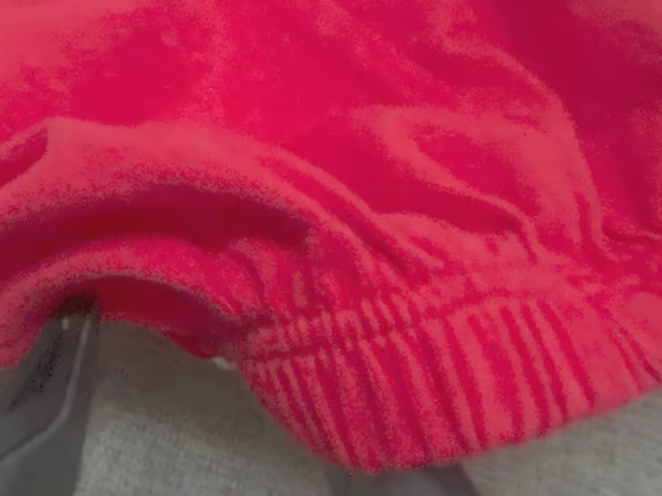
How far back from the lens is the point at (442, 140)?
10.6 centimetres.
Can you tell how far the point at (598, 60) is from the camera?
11.4 centimetres.
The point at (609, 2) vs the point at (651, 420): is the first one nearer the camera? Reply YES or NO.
YES.
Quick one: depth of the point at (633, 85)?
11.3 centimetres.
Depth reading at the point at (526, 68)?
11.8 centimetres.
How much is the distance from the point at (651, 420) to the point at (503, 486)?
3.0 centimetres.
